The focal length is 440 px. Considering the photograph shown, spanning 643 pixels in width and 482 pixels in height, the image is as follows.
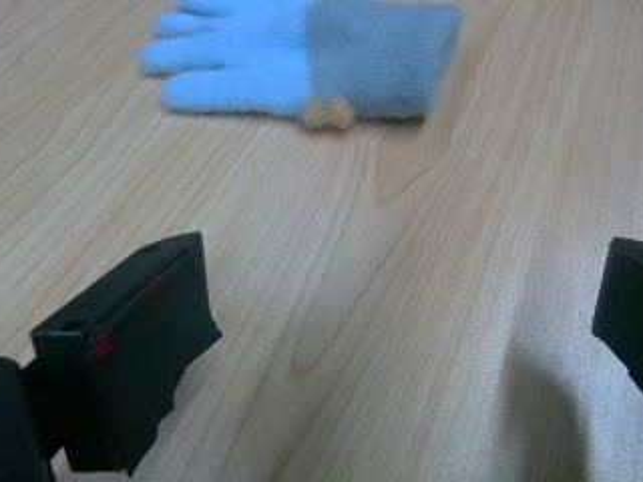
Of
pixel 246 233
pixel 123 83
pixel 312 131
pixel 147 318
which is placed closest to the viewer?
pixel 147 318

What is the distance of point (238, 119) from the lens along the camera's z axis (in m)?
0.17

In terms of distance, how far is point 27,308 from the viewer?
0.433 ft

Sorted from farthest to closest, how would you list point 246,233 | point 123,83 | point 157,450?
point 123,83 → point 246,233 → point 157,450

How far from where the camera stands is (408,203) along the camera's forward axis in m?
0.14

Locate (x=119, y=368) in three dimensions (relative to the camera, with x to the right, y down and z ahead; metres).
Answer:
(-0.030, 0.019, 0.067)

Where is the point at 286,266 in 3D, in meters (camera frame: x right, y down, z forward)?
(-0.010, 0.007, 0.129)

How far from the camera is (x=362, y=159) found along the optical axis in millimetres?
149

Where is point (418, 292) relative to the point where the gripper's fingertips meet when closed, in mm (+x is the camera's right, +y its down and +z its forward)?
(7, 7, 7)

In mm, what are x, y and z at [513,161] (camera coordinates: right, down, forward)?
(64, -27, 141)

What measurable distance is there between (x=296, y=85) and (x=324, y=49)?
0.02 metres

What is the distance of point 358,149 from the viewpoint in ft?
0.50

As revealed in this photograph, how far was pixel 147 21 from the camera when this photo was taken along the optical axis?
0.701 ft

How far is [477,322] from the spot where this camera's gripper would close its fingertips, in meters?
0.03

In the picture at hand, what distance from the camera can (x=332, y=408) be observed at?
0.10 metres

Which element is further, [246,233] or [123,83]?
[123,83]

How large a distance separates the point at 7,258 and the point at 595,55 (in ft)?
0.73

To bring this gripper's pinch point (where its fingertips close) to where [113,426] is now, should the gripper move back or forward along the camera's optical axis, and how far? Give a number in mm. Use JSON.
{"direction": "back", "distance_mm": 46}

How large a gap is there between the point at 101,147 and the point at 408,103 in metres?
0.11

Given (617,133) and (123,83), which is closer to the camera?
(617,133)

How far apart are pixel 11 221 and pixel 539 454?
0.17 m

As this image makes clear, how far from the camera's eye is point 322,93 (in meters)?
0.15

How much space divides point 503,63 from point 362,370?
13.6 cm

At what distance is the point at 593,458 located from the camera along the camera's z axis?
0.300 ft

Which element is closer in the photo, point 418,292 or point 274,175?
point 418,292

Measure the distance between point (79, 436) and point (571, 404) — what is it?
100mm

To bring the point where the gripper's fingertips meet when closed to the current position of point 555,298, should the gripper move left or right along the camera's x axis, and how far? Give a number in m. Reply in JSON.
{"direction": "right", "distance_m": 0.044}
